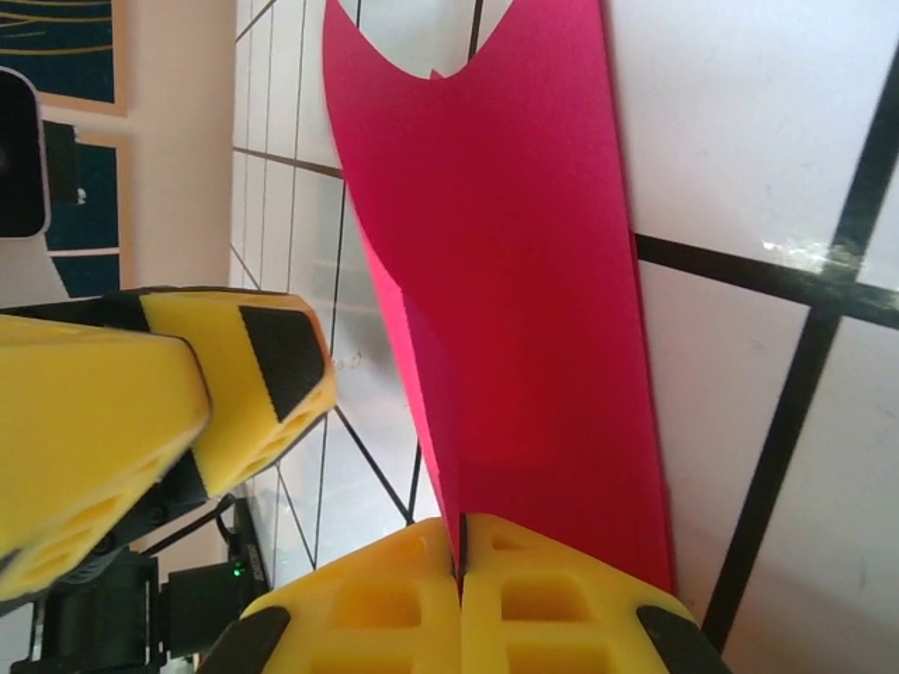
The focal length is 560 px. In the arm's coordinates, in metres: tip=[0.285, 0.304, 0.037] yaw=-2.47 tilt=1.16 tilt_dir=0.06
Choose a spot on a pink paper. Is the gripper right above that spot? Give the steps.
Pink paper: at (482, 172)
Going straight down, the gripper lands at: (565, 530)
Offset right in the picture ~ -0.018 m
Offset up in the picture ~ 0.074 m
Picture right, in the arm's axes = (cos(yaw), sin(yaw)) = (cos(-2.47), sin(-2.47)) = (-0.783, -0.622)
Picture up, in the arm's axes = (-sin(yaw), cos(yaw)) = (0.622, -0.783)
Move = offset right * picture right + offset up * picture up = -0.018 * (-0.783, -0.622) + 0.074 * (0.622, -0.783) = (0.060, -0.047) m
New position = tip + move = (0.285, 0.304) + (0.060, -0.047) = (0.345, 0.257) m
Length of the move = sqrt(0.060**2 + (-0.047)**2) = 0.076 m
Lined up (within 0.02 m)? 0.076 >= 0.02, so no
